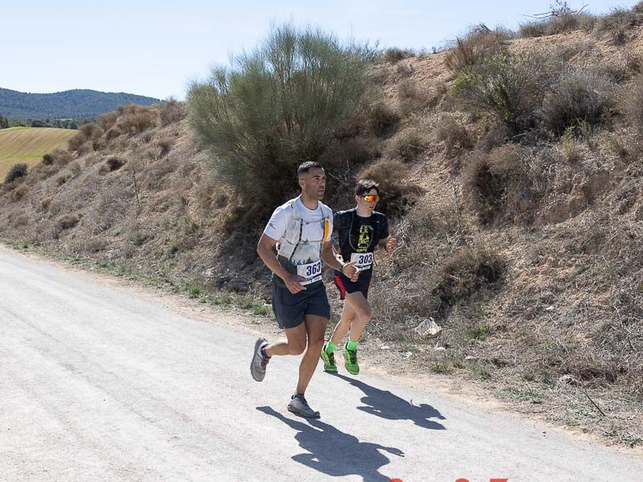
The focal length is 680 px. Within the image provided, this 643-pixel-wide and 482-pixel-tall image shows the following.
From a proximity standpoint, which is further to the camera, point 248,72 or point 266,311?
point 248,72

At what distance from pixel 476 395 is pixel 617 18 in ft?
40.5

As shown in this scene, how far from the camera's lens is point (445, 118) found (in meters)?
14.6

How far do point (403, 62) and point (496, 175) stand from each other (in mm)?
10832

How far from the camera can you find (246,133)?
51.9 ft

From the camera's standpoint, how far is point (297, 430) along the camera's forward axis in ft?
17.3

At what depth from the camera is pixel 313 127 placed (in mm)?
15344

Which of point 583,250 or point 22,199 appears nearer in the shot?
point 583,250

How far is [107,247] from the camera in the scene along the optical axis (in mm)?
19307

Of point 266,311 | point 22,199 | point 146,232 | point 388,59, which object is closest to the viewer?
point 266,311

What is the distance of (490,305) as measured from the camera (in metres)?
9.16

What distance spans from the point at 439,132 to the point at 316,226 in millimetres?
9223

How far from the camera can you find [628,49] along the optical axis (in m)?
14.0

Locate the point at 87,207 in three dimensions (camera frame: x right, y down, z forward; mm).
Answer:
(-8757, -1266, 24937)

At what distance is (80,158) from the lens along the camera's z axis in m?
34.1

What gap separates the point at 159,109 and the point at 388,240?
93.7 feet

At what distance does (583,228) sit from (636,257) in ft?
3.75

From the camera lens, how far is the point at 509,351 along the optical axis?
7.81m

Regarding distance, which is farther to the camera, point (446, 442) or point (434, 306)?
point (434, 306)

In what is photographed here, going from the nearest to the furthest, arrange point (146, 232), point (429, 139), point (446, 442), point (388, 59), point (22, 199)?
point (446, 442) < point (429, 139) < point (146, 232) < point (388, 59) < point (22, 199)

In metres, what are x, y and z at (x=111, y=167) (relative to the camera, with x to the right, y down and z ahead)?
(-8.93, -3.12, 28.40)

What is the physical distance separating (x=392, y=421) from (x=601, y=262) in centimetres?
440

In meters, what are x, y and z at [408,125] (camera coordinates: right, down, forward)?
(2.01, -2.70, 15.85)
